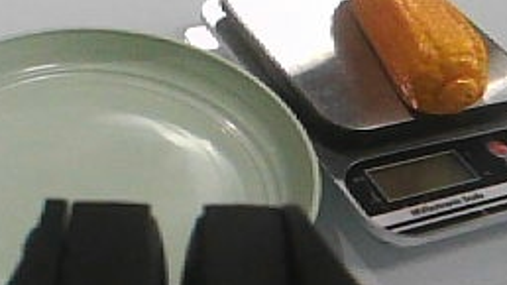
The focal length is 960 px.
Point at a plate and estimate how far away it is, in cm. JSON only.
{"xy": [81, 114], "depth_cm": 49.2}
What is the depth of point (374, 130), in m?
0.465
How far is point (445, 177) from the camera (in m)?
0.462
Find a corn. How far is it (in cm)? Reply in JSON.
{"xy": [431, 50], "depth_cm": 46.2}
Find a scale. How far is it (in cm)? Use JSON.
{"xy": [425, 177], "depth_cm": 46.0}
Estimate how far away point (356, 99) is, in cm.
48.1
